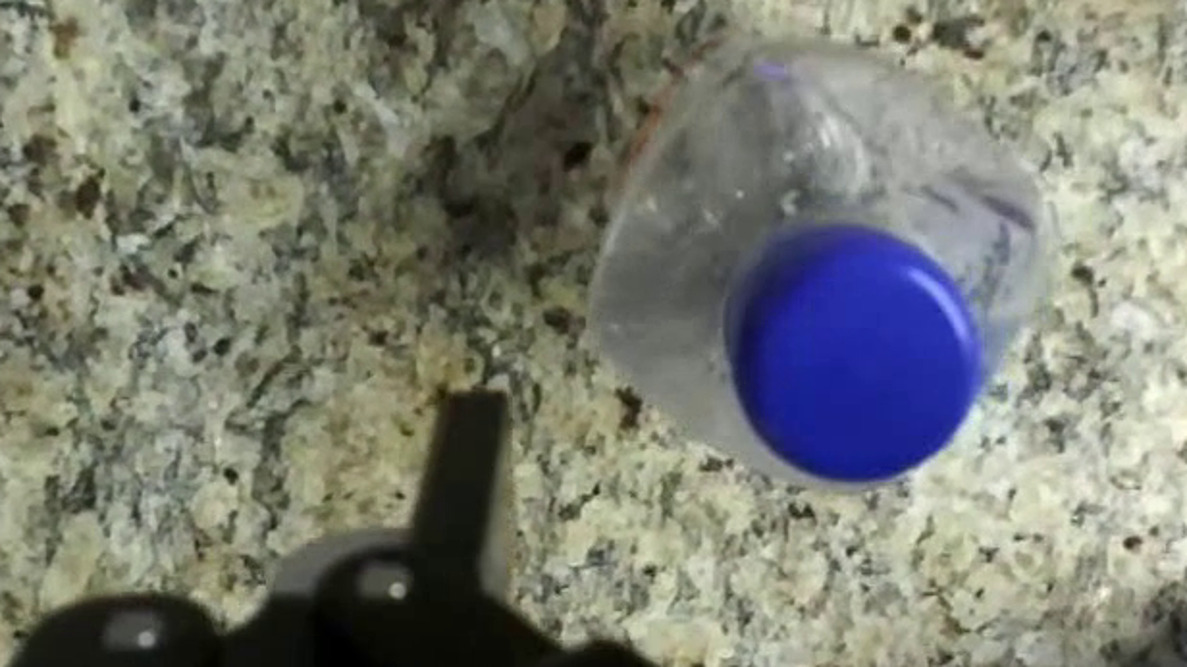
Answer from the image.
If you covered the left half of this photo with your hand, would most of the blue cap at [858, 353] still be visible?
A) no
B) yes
B
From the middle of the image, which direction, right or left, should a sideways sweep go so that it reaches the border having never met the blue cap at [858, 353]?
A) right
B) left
B
